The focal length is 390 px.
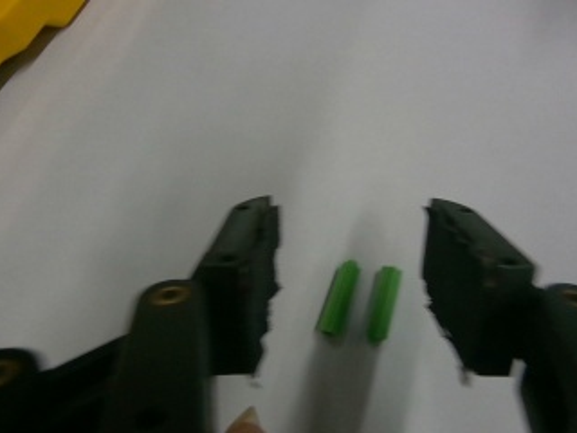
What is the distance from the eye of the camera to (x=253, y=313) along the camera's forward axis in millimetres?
77

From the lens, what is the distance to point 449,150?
0.504 feet

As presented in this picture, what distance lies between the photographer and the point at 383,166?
151mm

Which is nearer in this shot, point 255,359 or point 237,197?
point 255,359

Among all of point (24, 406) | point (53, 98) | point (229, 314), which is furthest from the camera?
point (53, 98)

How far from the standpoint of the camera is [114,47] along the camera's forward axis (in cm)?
17.9

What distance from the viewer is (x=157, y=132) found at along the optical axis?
0.524ft

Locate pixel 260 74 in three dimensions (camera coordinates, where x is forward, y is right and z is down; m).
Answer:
(0.171, -0.012, -0.062)

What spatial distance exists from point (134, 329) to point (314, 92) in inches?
5.14

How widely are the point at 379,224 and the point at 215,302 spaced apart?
0.271ft

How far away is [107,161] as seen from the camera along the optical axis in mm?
155

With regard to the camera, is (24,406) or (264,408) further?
(264,408)

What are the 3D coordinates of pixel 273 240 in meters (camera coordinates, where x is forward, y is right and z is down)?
(0.101, -0.004, 0.006)

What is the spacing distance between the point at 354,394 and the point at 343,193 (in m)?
0.069

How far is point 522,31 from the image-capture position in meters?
0.180

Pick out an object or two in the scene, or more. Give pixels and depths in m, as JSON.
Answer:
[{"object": "white tabletop", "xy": [473, 109], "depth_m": 0.162}]

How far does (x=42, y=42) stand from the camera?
0.181 meters

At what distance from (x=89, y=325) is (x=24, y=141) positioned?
81 mm
